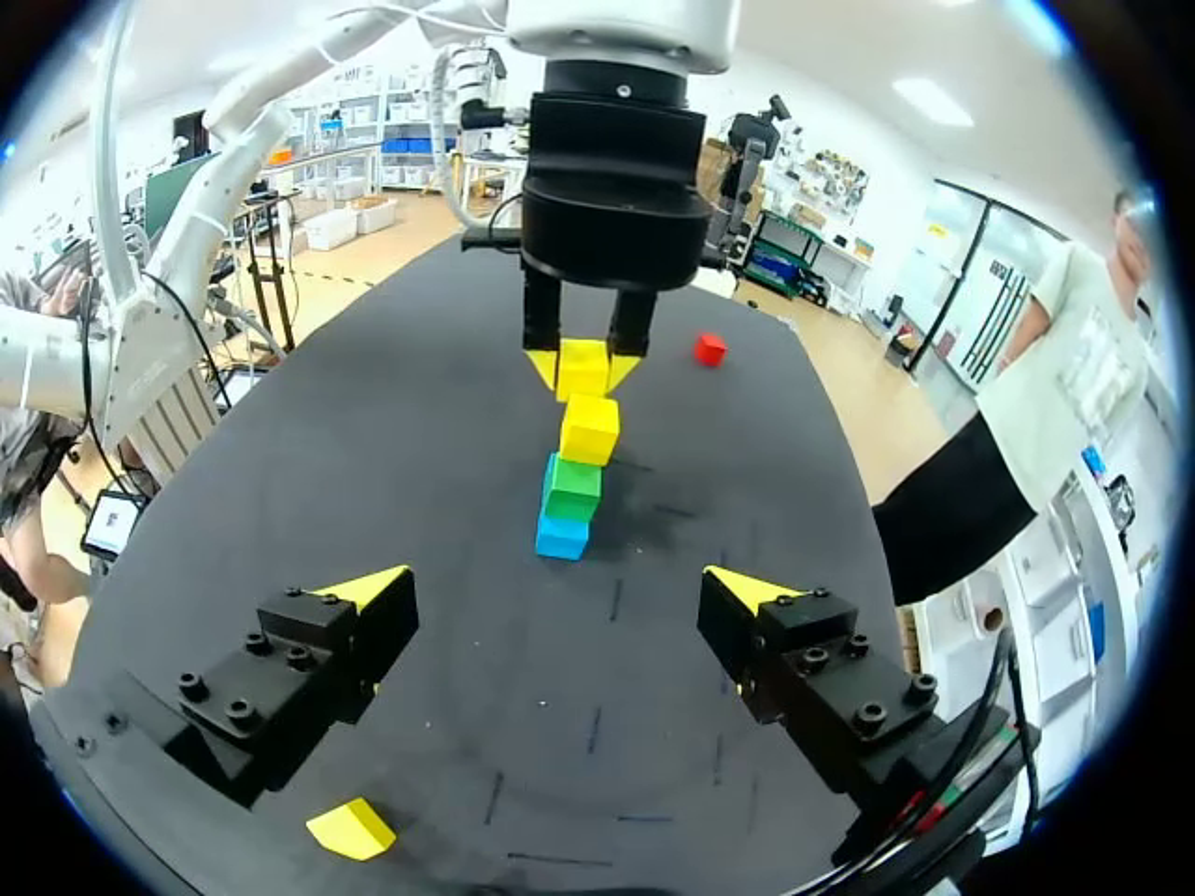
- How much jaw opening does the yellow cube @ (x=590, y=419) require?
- 3.2 cm
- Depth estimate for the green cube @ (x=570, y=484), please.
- 23.3 cm
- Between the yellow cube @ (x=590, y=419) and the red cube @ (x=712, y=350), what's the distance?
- 30.1 cm
